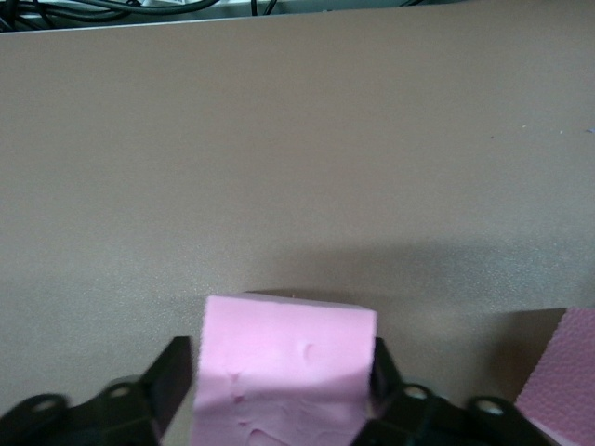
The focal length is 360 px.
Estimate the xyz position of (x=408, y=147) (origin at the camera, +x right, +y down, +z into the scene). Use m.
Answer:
(0.061, -0.045, 0.203)

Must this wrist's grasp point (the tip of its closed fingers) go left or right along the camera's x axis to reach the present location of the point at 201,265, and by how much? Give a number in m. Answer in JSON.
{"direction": "left", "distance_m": 0.043}

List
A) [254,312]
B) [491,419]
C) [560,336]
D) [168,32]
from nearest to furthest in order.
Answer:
1. [491,419]
2. [254,312]
3. [560,336]
4. [168,32]

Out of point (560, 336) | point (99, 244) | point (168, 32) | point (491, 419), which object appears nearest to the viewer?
point (491, 419)

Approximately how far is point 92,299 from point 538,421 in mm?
226

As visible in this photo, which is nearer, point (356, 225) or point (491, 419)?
point (491, 419)

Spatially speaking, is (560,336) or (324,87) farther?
(324,87)

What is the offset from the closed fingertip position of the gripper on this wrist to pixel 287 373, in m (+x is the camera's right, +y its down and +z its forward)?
(0.006, -0.013, -0.043)

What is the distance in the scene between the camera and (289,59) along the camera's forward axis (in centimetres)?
21.5

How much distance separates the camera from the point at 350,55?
0.704 ft

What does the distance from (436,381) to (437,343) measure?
0.061 ft

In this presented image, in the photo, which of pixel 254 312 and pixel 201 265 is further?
pixel 201 265

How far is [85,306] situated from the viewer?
0.634 ft

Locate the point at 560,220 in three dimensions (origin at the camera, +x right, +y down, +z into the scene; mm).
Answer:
(141, -3, 193)

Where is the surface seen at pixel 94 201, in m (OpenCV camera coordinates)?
(-0.117, -0.015, 0.204)

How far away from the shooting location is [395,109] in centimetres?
20.8

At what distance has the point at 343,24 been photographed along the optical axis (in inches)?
8.60

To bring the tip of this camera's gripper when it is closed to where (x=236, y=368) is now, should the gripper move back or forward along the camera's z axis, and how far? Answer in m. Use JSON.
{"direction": "back", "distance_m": 0.042}

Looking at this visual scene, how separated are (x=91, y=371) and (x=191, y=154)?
0.13 metres

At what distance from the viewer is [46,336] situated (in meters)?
0.19

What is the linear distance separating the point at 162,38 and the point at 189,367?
0.19m

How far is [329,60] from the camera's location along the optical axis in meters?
0.21

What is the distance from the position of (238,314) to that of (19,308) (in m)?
0.15

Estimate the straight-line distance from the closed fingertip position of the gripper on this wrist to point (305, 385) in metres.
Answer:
0.05

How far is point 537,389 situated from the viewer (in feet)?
0.56

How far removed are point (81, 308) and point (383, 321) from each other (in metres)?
0.16

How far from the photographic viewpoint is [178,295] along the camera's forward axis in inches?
7.59
